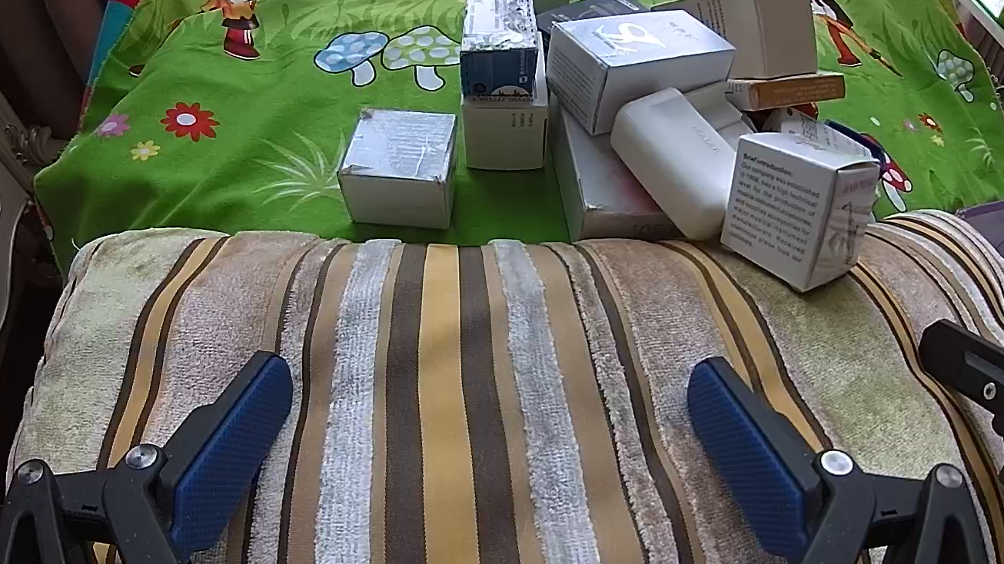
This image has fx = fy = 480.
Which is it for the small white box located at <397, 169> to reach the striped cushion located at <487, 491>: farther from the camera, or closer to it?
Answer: closer
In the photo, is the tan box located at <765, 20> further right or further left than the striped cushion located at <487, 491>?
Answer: right
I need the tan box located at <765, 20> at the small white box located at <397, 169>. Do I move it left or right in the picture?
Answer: left
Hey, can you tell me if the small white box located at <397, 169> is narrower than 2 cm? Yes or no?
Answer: no
